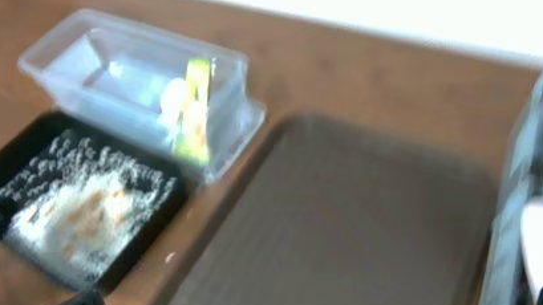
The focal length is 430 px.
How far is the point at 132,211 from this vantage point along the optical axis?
0.56 m

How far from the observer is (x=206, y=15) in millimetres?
816

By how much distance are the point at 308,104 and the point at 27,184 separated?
407mm

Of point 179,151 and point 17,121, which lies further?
point 17,121

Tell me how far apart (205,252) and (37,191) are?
0.876ft

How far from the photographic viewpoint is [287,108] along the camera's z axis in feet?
2.08

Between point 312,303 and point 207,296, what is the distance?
0.12 m

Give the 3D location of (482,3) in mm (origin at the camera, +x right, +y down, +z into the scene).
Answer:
(293, -208, 579)

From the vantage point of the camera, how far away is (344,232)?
0.49 metres

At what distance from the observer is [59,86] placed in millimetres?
609

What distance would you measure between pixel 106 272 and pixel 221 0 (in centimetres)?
55.7

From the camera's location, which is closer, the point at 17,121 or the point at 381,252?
the point at 381,252

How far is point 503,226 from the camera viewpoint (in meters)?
0.41

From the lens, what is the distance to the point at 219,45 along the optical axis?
0.75 meters

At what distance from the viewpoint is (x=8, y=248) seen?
1.839ft

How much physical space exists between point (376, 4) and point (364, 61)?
92 millimetres

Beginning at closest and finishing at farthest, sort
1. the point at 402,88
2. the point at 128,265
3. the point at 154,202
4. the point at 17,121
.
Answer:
the point at 128,265 → the point at 154,202 → the point at 402,88 → the point at 17,121

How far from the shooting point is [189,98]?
1.944ft

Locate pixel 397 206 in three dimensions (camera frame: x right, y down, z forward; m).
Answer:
(0.150, 0.064, 0.500)

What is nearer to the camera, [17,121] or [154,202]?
[154,202]

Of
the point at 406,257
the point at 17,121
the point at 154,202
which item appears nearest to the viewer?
the point at 406,257

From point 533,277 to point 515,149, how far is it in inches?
8.18

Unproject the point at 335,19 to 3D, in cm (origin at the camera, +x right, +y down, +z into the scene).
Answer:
(11.0, -22.6, 73.3)
